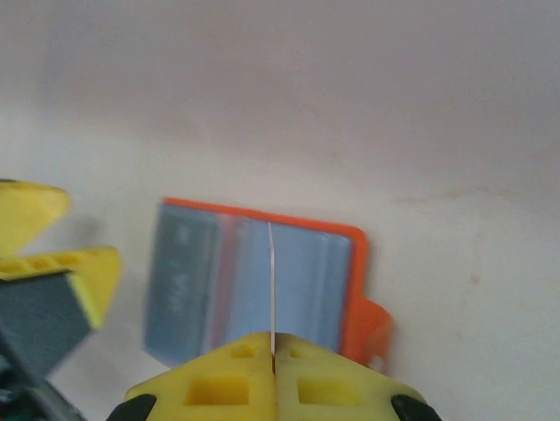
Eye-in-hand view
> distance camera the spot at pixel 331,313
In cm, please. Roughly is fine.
18 centimetres
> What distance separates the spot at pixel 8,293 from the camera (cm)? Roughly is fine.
15 centimetres
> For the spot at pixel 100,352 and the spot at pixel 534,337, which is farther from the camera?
the spot at pixel 100,352
